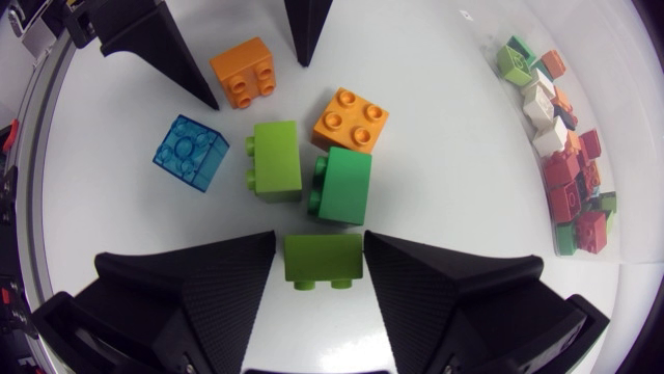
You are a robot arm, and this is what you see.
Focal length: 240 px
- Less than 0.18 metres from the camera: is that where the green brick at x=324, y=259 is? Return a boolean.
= True
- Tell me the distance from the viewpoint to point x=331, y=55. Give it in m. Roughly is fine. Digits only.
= 0.15
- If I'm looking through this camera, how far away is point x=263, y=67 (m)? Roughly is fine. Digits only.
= 0.11
